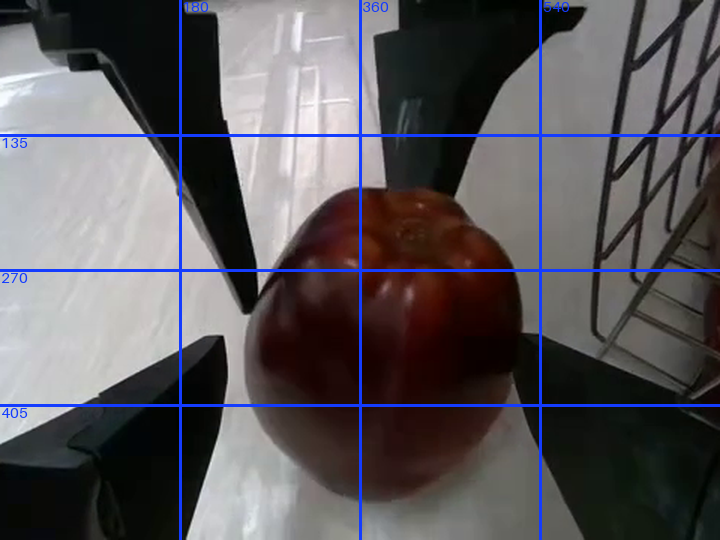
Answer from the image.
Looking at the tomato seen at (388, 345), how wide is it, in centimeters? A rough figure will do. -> About 6 centimetres
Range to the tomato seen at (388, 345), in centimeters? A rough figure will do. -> About 9 centimetres
